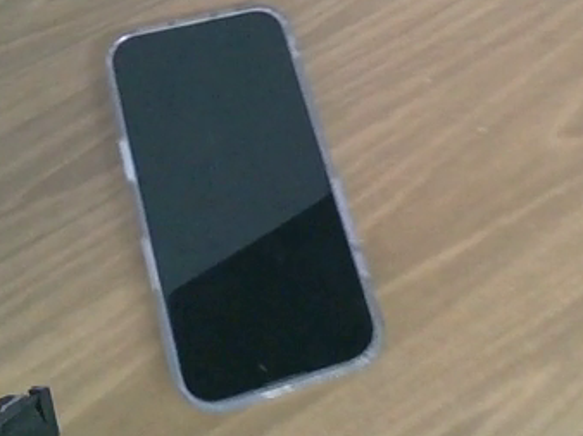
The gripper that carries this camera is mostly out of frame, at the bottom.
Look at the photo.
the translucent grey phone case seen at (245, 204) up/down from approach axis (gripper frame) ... down 41 mm
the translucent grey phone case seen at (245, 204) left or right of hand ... left
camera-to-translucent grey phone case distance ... 253 mm
